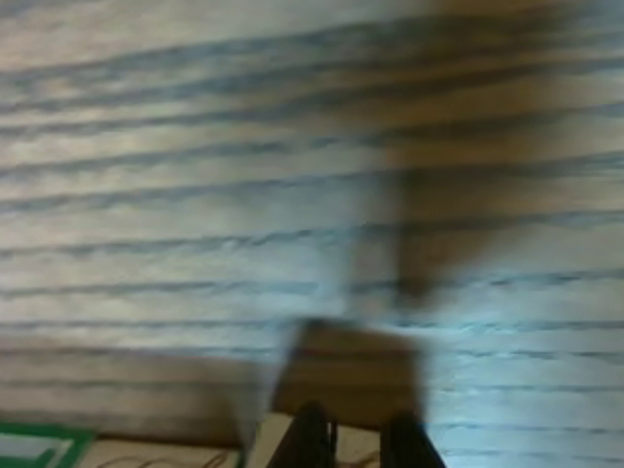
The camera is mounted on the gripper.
Question: Which of the two, the spot at (221, 58) or the spot at (12, 402), is further from the camera?
Answer: spot at (12, 402)

Question: What's the depth of the spot at (97, 408) in this frame (cm)?
Answer: 13.3

Question: Depth reading at the spot at (491, 356) (cm)?
Answer: 10.9

Question: Along the viewing direction, how far away is the spot at (170, 372) (cm)?
Answer: 12.5

Question: The spot at (221, 58) and the spot at (97, 408): distance (cm)?
Answer: 7.8

Question: From where this photo was taken, how far away is the spot at (233, 327) (cm)?
Answer: 11.7

Question: Can you tell how far the spot at (382, 274) is from the camera (cm)?
Answer: 10.6

Question: what is distance between the spot at (170, 372) and the spot at (12, 402)
In cm, please.
Answer: 3.7

